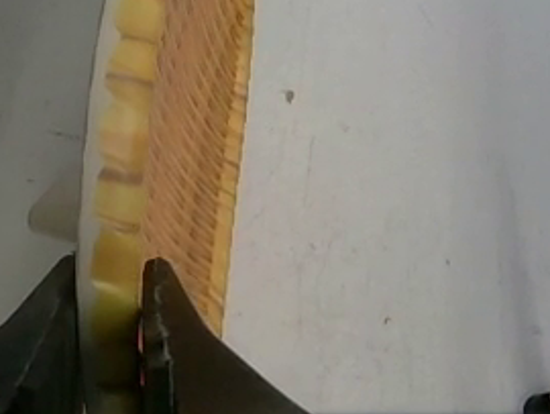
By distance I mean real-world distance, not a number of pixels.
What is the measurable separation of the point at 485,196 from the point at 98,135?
12.32 inches

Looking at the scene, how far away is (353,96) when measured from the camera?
0.384 metres

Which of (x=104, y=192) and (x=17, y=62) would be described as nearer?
(x=104, y=192)

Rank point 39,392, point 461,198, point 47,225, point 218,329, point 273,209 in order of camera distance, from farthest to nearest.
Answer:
point 461,198 → point 273,209 → point 218,329 → point 47,225 → point 39,392

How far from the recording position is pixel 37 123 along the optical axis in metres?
0.298

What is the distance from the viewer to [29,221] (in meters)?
0.276

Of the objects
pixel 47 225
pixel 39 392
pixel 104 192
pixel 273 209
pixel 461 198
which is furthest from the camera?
pixel 461 198

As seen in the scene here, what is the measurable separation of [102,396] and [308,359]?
7.97 inches

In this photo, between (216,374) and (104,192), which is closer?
(216,374)

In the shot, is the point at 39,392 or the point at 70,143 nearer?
the point at 39,392

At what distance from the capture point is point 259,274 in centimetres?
32.2

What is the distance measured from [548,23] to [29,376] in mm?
449

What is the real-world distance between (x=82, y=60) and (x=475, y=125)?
20.3 centimetres

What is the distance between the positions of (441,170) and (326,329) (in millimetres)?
109

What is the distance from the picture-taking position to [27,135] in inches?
11.59

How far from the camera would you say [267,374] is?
30.8 cm

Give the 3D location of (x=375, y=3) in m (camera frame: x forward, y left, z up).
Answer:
(0.417, -0.050, 0.104)

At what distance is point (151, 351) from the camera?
9.7cm

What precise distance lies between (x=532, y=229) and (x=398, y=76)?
9.8cm

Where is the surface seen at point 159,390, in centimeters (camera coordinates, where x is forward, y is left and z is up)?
(8.6, 1.3, -2.0)

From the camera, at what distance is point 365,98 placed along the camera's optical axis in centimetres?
38.7

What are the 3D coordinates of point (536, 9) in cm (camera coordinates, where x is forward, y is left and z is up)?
(47.8, -14.7, 11.3)

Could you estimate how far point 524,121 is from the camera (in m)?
0.435
